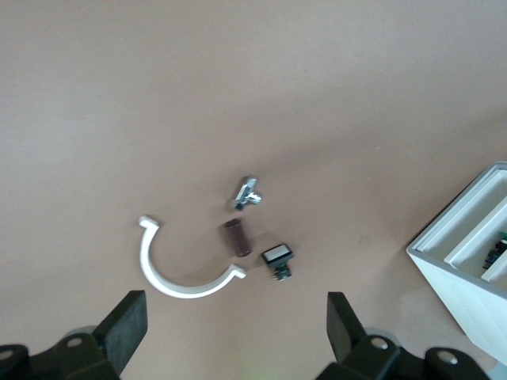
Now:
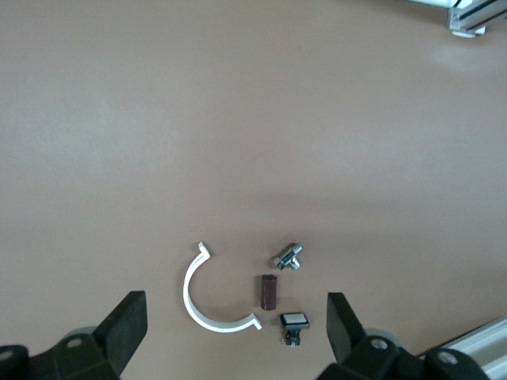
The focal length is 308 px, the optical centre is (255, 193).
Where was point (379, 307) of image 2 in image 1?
[361, 207]
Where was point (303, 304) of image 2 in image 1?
[280, 234]
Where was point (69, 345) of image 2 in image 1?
on the gripper
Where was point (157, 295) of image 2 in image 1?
[122, 286]
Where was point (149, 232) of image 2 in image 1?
[79, 227]
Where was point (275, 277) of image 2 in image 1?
[238, 220]
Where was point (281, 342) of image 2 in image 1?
[272, 279]
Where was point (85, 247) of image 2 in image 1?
[14, 271]
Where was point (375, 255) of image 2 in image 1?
[339, 155]
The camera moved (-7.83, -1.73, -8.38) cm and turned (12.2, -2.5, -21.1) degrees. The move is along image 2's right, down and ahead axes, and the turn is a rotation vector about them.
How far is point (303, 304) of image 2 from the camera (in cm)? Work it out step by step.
Match in image 1: (280, 234)
Lens distortion: small
Corrected for the turn = (280, 234) rotated by (-12.2, 2.5, 21.1) degrees = (265, 312)
Parallax in x = 265 - 303 = -38 px
Pixels from centre = 265 - 255 = 10 px
Depth = (focal length × move right - pixels from centre × move ahead) / parallax = (308 × (-7.83) - 10 × (-8.38)) / (-38) = (-2411.64 - (-83.8)) / (-38) = -2327.84 / (-38) = 61.3 cm
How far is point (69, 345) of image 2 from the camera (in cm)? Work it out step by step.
Match in image 1: it moves with the camera, so can't triangulate
Depth ≈ 10.5 cm
